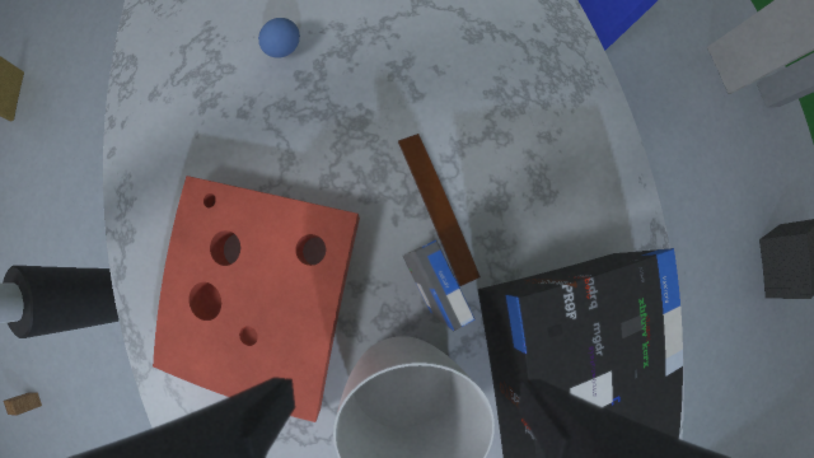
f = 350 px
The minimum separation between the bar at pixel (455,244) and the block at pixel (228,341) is 5.5 centimeters.
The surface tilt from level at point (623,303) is 0 degrees.
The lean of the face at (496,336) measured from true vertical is 0 degrees.
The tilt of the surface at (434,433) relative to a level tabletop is 85 degrees.
